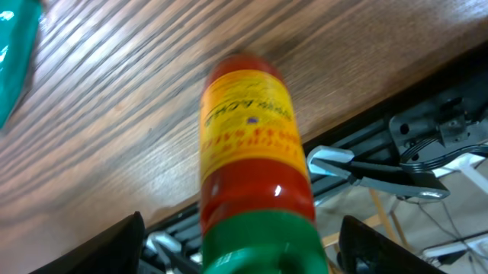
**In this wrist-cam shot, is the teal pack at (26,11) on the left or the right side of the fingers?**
left

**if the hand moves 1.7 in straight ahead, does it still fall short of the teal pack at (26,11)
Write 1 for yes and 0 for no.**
1

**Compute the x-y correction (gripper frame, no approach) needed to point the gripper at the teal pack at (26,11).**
left: 5.4 in, then up: 3.1 in

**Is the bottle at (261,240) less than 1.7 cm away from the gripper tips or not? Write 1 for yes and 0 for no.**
0

